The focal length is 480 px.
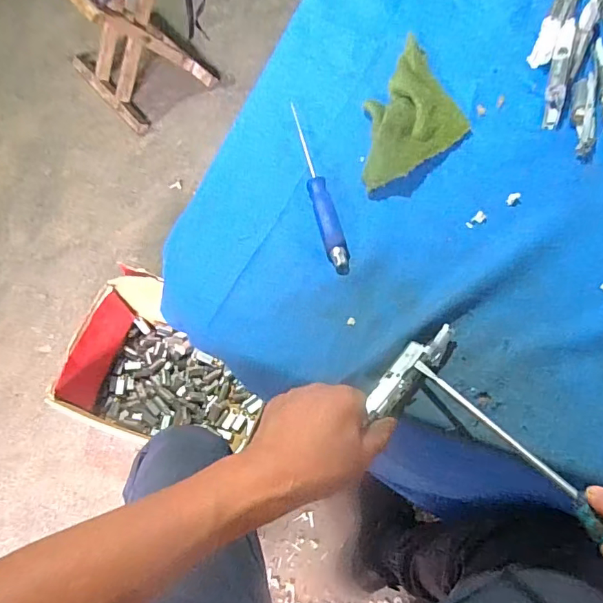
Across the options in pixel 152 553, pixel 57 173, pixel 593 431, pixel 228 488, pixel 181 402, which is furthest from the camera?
pixel 57 173

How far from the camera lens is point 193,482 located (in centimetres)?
28.7

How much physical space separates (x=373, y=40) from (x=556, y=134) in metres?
0.216

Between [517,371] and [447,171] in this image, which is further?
[447,171]

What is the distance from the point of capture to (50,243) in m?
1.241

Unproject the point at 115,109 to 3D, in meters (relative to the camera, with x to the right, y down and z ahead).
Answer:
(-0.496, -0.494, 1.403)

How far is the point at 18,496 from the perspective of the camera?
0.955 metres

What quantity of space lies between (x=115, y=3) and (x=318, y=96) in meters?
1.025

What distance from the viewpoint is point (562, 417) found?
374 mm

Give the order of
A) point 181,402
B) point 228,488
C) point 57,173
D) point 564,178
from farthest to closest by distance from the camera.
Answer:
point 57,173 → point 181,402 → point 564,178 → point 228,488

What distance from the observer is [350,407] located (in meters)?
0.334

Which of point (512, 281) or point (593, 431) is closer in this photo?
point (593, 431)

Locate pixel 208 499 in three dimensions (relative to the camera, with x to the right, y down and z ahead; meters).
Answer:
(-0.055, 0.118, 0.270)

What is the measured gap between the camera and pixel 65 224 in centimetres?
127.3

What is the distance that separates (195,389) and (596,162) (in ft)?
2.622

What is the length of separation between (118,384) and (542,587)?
87.5 cm

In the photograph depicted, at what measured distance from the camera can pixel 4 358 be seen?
3.578ft

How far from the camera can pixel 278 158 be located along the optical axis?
0.492m

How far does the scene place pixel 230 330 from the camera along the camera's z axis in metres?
0.415

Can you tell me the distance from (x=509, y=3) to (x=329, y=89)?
233mm

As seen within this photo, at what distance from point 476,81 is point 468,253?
0.680 feet

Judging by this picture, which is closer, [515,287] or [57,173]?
[515,287]

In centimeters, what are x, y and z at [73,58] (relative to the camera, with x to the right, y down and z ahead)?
(-62.4, -64.4, 146.4)
